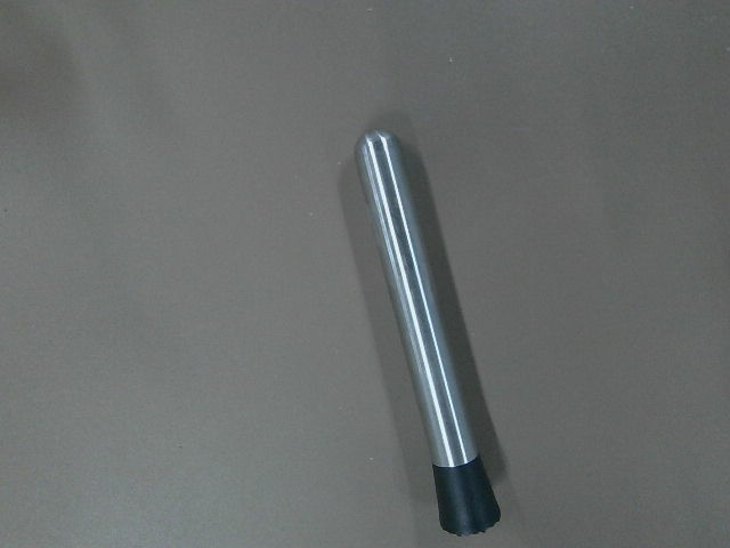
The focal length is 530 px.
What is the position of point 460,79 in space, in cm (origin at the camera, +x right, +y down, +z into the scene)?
(5.0, -10.5, 28.1)

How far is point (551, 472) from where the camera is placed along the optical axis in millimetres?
296

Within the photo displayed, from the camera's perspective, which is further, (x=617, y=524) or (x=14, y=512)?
(x=617, y=524)

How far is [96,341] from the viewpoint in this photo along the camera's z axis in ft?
0.91

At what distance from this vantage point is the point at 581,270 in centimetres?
29.1

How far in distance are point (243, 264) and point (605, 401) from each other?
0.697ft

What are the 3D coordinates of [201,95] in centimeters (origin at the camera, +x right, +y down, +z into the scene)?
(-8.5, -9.4, 27.4)

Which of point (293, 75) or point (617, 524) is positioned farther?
point (617, 524)

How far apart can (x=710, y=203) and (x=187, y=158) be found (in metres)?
0.28

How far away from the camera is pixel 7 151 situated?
0.885ft

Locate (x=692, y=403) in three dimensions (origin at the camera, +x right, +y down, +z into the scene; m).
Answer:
(0.185, 0.071, 0.299)

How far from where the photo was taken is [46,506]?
11.07 inches

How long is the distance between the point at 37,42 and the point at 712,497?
1.450ft

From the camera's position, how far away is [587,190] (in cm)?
28.9

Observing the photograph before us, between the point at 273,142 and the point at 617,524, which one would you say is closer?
the point at 273,142

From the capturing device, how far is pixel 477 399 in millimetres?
291

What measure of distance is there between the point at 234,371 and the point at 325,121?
0.14 meters

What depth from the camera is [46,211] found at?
273 mm

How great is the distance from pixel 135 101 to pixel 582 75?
0.773 feet

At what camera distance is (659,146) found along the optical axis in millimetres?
289

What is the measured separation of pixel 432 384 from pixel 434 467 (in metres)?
0.05
